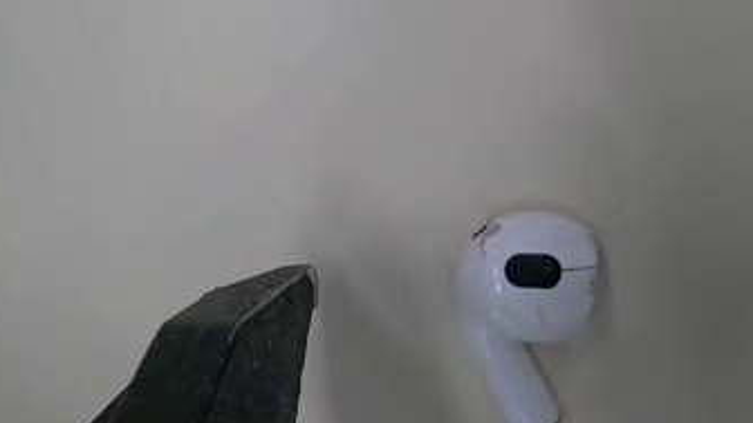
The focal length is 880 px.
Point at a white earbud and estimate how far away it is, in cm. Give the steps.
Pixel: (527, 265)
Opposite edges: (458, 300), (578, 337)
Size in the image = sqrt((578 - 458)**2 + (337 - 300)**2) = 126 px
Physical size ~ 1.5 cm
Depth = focal length * physical size / size in the image = 880 * 1.5 / 126 = 10.5 cm
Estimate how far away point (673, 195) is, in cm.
10.2
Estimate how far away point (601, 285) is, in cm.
10.5
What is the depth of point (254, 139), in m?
0.103
